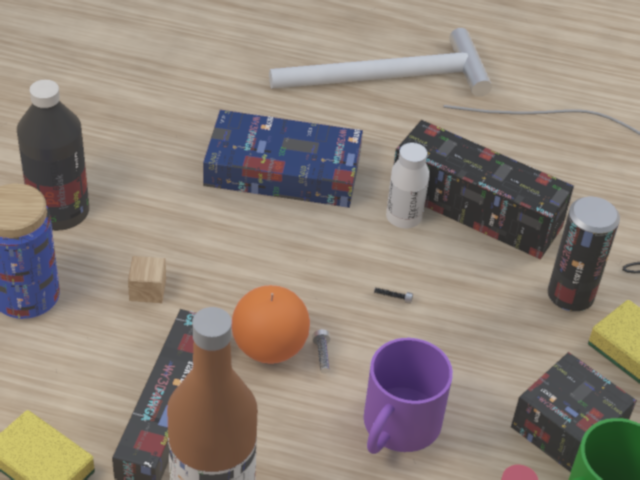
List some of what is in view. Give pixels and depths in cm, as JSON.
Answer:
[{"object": "box", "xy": [149, 411], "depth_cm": 127.6}, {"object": "cube", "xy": [147, 279], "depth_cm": 139.6}]

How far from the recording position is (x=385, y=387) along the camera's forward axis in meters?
1.349

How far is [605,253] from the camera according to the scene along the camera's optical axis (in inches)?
54.31

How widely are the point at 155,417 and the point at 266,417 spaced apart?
0.118 metres

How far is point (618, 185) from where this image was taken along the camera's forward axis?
1590 millimetres

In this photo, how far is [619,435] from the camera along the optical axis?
123.6cm

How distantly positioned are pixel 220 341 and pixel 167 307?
0.413 m

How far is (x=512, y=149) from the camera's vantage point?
5.329 ft

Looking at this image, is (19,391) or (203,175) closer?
(19,391)

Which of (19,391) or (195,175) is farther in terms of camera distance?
(195,175)

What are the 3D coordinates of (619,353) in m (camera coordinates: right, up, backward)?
(0.315, -0.119, -1.381)

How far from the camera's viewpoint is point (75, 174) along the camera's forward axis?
4.725ft

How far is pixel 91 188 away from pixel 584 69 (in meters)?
0.673

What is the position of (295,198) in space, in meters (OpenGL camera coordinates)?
(-0.029, 0.049, -1.539)

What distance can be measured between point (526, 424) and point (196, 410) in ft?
1.301

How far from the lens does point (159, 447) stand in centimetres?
124.8

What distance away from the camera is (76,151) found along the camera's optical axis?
4.663 ft
